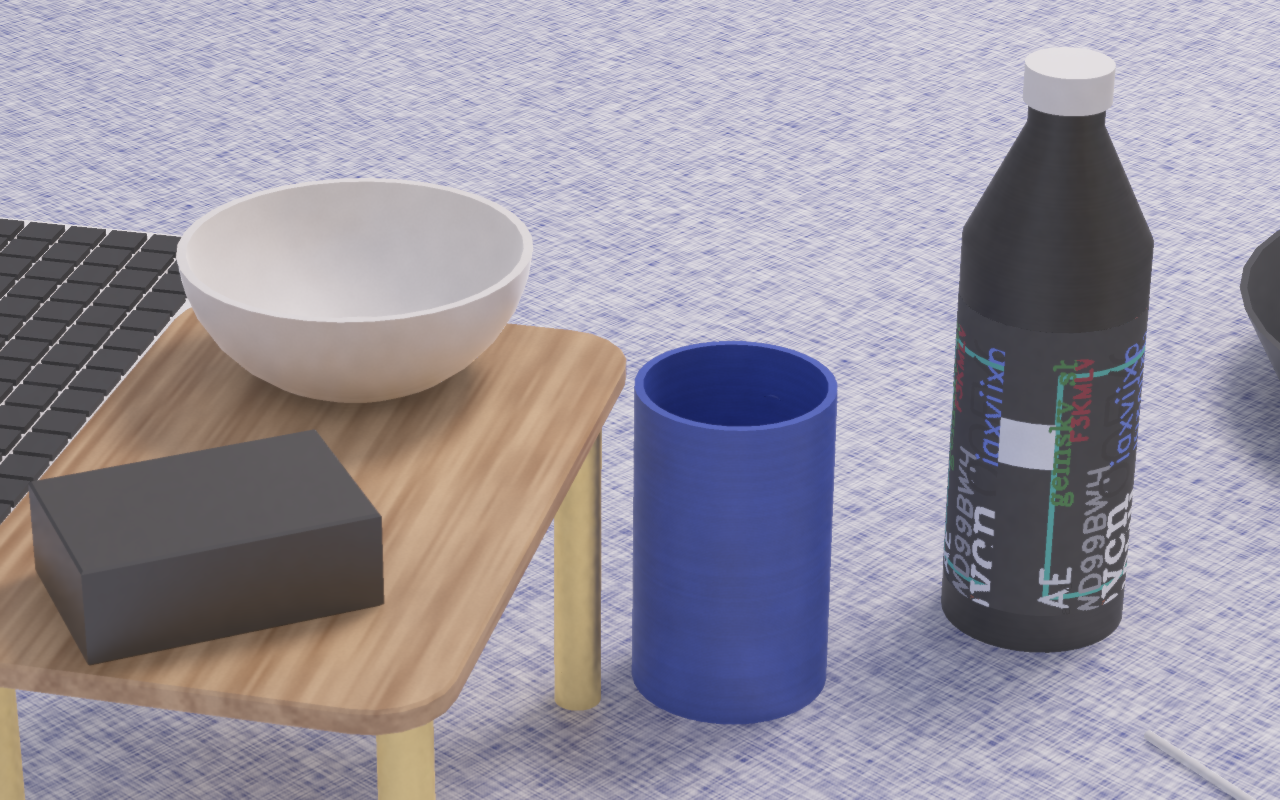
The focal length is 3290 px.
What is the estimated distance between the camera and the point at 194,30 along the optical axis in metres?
1.71

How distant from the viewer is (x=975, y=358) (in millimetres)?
1123

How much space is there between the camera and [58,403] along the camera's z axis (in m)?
1.29

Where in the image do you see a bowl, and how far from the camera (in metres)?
[355, 275], 1.095 metres

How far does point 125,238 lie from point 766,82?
374 mm

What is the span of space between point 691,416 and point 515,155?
458 mm

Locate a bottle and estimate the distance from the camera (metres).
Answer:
(1048, 375), 1.109 metres

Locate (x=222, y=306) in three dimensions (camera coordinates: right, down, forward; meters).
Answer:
(-0.128, -0.029, 1.009)

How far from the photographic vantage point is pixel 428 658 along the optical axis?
90.4cm

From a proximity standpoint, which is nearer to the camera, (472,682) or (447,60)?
(472,682)

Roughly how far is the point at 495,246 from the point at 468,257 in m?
0.01

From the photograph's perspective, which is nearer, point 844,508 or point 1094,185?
point 1094,185

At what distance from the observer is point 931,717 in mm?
1119

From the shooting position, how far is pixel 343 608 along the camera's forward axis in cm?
92.4

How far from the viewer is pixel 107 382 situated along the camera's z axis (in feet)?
4.28

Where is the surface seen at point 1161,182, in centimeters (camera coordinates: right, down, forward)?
(24.4, -10.2, 154.2)

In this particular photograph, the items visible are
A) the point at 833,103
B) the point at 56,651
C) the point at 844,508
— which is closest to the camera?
the point at 56,651

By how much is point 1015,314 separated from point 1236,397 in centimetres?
26.5

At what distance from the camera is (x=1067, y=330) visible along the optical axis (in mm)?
1102
